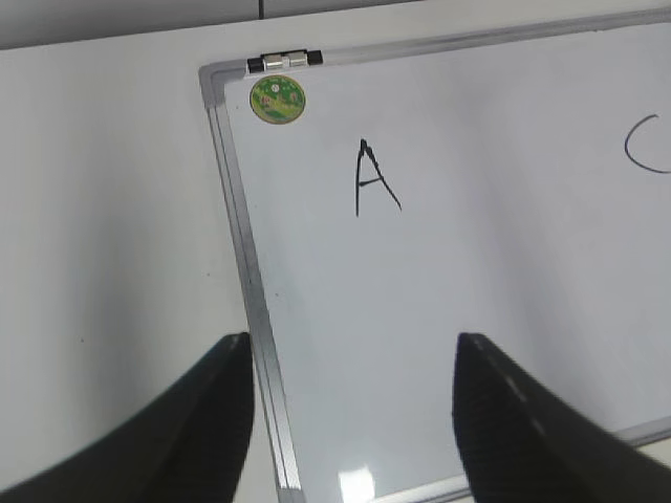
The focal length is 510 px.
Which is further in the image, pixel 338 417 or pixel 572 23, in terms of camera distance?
pixel 572 23

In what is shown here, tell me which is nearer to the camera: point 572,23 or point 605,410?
point 605,410

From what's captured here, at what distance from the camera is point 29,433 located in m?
0.421

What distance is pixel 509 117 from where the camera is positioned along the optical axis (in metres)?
0.545

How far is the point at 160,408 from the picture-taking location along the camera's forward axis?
85mm

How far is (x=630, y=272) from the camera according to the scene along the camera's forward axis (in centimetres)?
51.8

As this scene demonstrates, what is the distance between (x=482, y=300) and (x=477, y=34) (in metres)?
0.291

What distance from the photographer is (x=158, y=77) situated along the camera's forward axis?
514 mm

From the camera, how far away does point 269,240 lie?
0.479 meters

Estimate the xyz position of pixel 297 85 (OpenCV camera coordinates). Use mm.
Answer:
(-39, -151, 522)

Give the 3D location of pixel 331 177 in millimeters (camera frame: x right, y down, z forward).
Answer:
(-4, -55, 502)

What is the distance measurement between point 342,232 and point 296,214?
0.047 m

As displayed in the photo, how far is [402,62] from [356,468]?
0.398 meters

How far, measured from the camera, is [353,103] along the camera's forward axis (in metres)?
0.526

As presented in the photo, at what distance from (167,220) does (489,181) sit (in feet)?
1.040

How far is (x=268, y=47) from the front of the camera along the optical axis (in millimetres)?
534

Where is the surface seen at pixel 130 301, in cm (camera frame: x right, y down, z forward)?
(-18.1, 5.9, 45.7)

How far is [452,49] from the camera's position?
1.829ft

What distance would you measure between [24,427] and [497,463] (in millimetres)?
448

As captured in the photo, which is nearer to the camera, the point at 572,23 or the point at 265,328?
the point at 265,328

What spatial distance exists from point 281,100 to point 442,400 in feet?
1.065
